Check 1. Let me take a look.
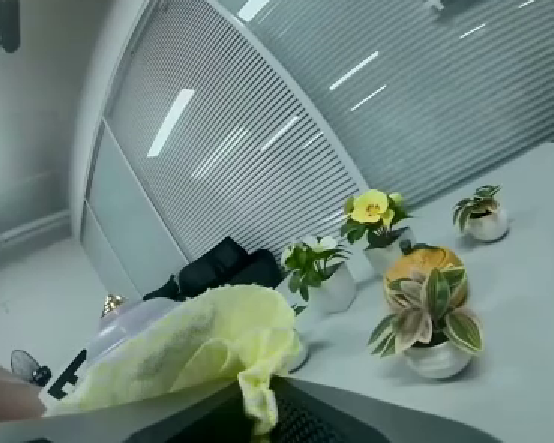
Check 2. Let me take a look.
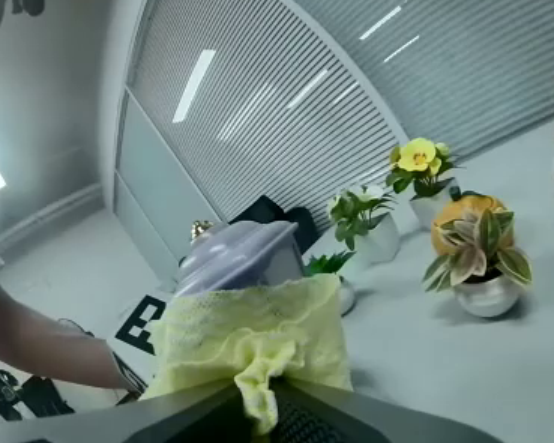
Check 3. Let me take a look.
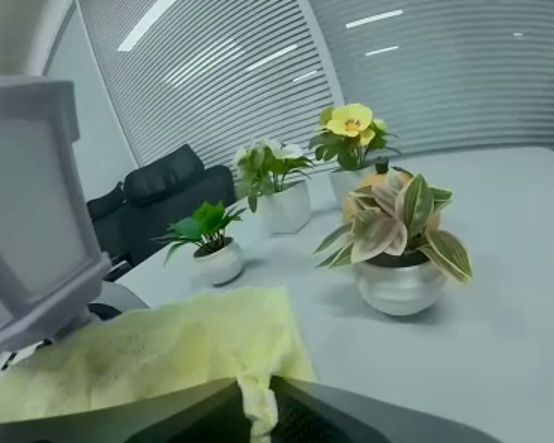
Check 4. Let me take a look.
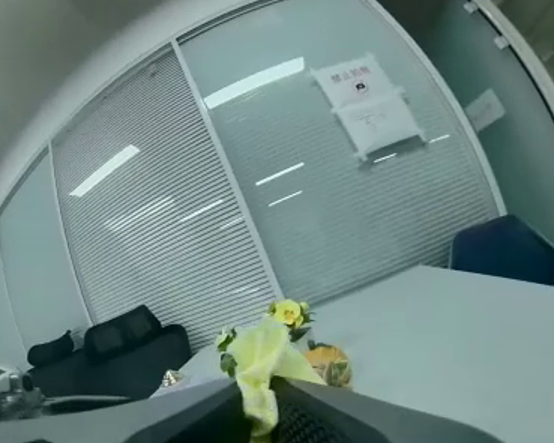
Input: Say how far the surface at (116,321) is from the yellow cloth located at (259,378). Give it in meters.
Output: They're about 1.11 metres apart.
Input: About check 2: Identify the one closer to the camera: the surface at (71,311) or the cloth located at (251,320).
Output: The cloth located at (251,320) sits closer.
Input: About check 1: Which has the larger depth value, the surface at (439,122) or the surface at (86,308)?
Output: It would be the surface at (86,308).
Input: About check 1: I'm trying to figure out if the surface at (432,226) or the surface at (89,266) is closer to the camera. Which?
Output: I'd say the surface at (432,226).
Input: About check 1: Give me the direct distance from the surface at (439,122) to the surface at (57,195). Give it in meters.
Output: Close to 3.83 metres.
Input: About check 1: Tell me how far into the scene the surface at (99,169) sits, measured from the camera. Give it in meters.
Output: It's about 1.69 metres away.
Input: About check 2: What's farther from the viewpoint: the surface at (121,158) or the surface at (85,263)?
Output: The more distant is the surface at (85,263).
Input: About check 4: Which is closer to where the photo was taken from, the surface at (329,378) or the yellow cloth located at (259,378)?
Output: The yellow cloth located at (259,378) is nearer the lens.
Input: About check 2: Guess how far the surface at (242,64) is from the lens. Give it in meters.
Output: 0.92 metres.
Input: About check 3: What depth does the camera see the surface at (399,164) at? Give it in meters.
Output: About 0.62 metres from the camera.
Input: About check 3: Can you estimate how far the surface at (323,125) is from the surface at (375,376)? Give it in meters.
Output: They're about 0.32 metres apart.
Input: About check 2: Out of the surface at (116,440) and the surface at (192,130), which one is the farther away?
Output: The surface at (192,130), by depth.
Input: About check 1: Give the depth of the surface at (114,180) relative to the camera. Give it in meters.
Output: Roughly 1.60 metres from the viewpoint.
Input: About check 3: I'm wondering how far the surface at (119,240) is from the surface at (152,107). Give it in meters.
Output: About 0.75 metres apart.
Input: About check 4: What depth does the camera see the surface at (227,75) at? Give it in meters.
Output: 1.09 metres or so.
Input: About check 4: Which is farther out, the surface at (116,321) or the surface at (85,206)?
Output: Probably the surface at (85,206).
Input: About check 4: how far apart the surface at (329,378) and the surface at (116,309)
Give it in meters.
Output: approx 1.23 metres
